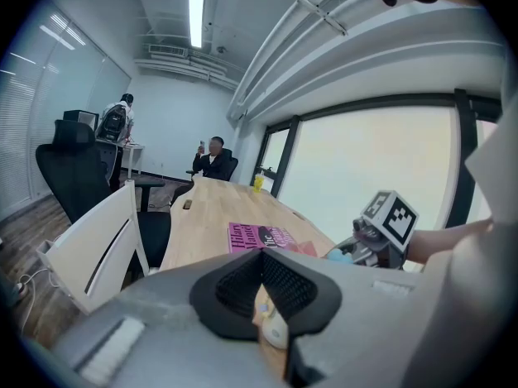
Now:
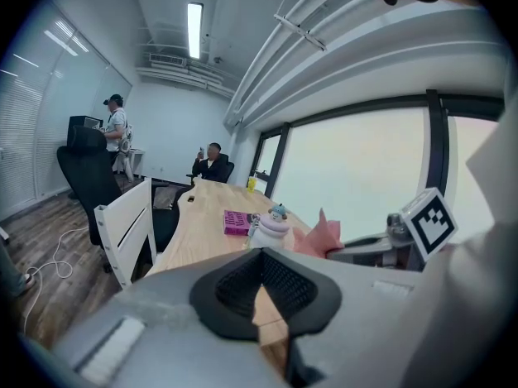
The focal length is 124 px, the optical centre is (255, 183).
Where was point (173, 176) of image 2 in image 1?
[173, 172]
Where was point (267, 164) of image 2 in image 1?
[274, 160]
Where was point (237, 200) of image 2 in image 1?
[242, 203]
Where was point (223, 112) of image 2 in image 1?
[227, 104]
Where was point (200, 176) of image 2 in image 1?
[201, 173]
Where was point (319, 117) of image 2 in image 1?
[334, 111]
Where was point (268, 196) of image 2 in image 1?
[274, 195]
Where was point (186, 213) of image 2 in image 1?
[179, 227]
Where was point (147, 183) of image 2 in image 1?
[129, 188]
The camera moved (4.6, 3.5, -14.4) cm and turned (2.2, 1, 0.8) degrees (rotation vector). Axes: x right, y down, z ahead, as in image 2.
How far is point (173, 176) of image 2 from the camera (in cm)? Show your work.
Match in image 1: (173, 172)
Lens distortion: too large to triangulate
Depth ~ 301.7 cm
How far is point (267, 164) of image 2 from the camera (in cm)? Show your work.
Match in image 1: (274, 160)
Lens distortion: small
With the camera's turn undone = (274, 160) rotated by (-2.2, -1, -0.8) degrees = (271, 165)
Parallax in x = 271 - 267 = 4 px, too small to triangulate
Depth ~ 216.6 cm
